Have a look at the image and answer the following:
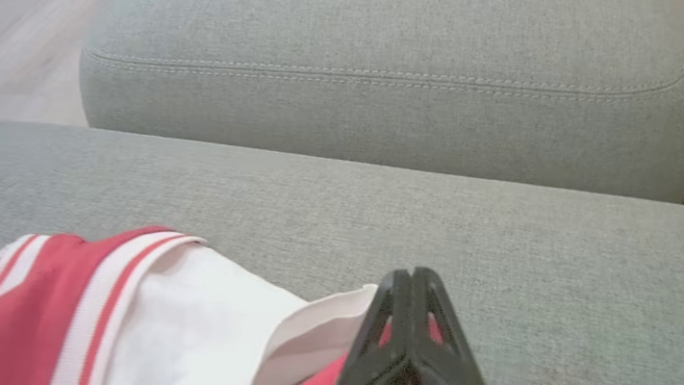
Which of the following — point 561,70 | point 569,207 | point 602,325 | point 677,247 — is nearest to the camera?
point 602,325

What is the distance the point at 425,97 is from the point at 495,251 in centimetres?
18.6

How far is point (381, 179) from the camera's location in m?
0.259

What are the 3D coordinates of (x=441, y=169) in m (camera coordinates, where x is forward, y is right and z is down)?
(0.378, 0.079, -0.018)

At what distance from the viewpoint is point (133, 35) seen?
17.39 inches

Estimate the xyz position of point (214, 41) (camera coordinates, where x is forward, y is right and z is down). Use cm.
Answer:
(41.6, -10.2, -12.0)

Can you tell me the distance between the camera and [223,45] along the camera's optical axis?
0.412 m

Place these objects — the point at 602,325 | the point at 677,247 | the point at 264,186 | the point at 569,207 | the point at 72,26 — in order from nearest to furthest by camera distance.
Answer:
the point at 602,325 → the point at 677,247 → the point at 569,207 → the point at 264,186 → the point at 72,26

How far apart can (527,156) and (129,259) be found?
0.284 meters

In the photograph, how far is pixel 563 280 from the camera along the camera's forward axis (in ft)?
0.616

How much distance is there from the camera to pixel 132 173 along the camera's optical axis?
0.280 meters

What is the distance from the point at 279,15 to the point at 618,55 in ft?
0.868

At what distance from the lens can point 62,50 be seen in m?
1.148

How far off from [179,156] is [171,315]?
0.133 meters

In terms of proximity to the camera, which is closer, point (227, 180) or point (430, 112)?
point (227, 180)

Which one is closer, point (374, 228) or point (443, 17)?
point (374, 228)

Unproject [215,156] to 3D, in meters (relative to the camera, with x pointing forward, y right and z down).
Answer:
(0.291, -0.072, -0.020)

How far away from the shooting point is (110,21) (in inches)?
18.20

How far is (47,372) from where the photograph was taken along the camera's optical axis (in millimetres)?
167

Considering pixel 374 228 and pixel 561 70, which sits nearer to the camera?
pixel 374 228

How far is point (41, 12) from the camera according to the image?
4.213 feet

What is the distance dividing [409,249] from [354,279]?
0.096 ft

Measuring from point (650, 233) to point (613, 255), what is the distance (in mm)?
28
